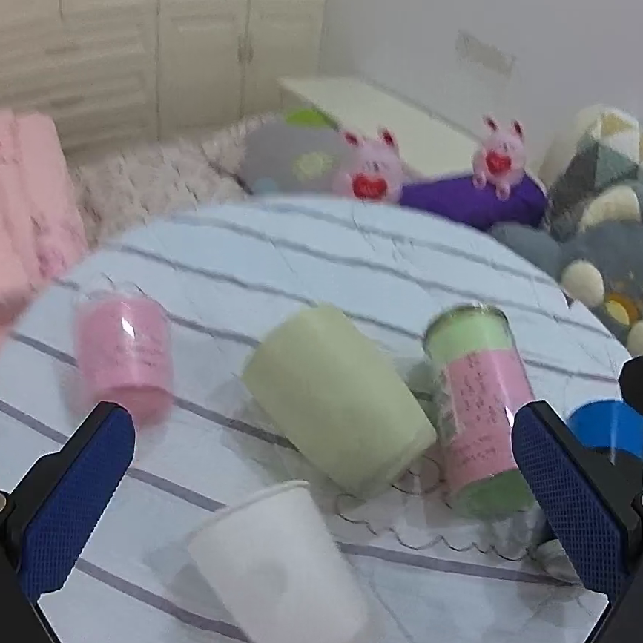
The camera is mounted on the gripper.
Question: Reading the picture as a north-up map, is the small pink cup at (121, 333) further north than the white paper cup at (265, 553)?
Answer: Yes.

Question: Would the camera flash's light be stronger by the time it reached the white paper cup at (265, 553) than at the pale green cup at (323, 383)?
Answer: Yes.

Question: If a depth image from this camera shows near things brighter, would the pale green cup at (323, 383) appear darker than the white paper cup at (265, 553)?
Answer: Yes.

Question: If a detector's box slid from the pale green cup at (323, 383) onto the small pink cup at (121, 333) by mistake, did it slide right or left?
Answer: Left.

